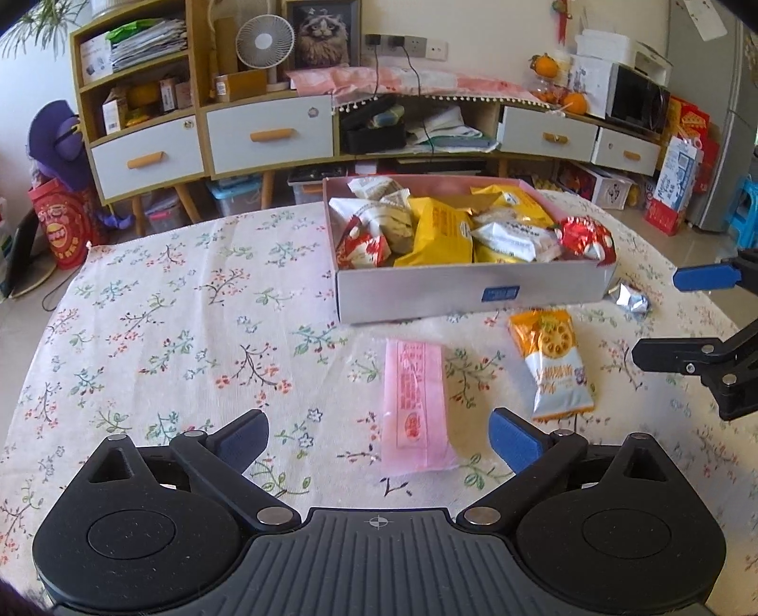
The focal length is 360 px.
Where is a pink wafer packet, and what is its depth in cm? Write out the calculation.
Pixel: (417, 403)
Edge pixels: (383, 409), (446, 401)
Apparent span = √((446 - 383)² + (409 - 401)²) = 64 px
Physical span ≈ 3.3 cm
Distance = focal length · physical span / apparent span = 360 · 3.3 / 64 = 18.6 cm
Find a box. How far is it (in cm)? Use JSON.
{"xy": [474, 294], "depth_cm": 25.9}
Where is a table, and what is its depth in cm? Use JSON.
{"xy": [166, 332], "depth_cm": 25.6}
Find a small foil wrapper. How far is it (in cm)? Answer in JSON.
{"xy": [630, 299], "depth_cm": 28.0}
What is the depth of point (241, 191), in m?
0.991
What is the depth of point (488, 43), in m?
1.005
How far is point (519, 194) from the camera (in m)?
0.350
